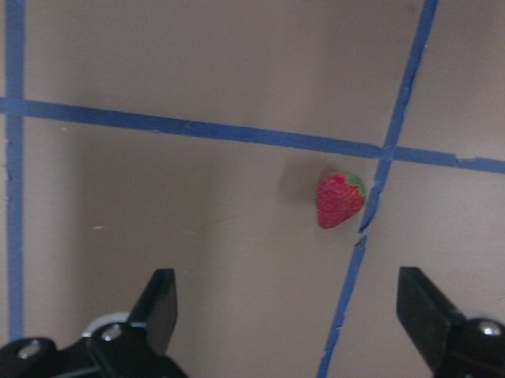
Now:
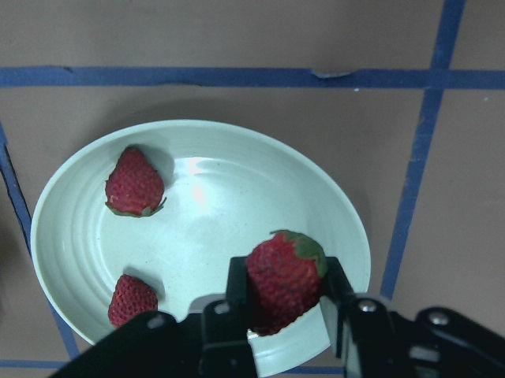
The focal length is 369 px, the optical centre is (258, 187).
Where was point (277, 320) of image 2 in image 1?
moved
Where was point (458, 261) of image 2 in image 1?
[86, 286]
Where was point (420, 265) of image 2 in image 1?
[48, 289]
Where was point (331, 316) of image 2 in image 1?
on the gripper
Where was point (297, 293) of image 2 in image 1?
moved
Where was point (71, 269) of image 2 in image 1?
out of view
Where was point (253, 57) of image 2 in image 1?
out of view
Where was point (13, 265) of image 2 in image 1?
out of view
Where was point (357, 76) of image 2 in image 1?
out of view
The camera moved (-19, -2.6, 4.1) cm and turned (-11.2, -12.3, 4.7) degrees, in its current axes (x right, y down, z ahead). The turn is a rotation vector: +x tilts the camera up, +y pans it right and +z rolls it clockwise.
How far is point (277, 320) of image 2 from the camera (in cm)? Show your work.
In image 1: it moved, so can't triangulate
Estimated depth ~ 12.5 cm
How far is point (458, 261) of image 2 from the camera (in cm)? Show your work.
In image 1: (86, 286)
Lens distortion: small
Corrected for the turn = (86, 286) rotated by (11.2, 12.3, -4.7) degrees = (184, 217)
Shift in x = 184 - 458 = -274 px
Pixels from centre = 184 - 258 = -74 px
Depth = (focal length * move right - pixels from centre * move ahead) / shift = (369 * (-19) - (-74) * 4.1) / (-274) = (-7011 - (-303.4)) / (-274) = -6707.6 / (-274) = 24.5 cm
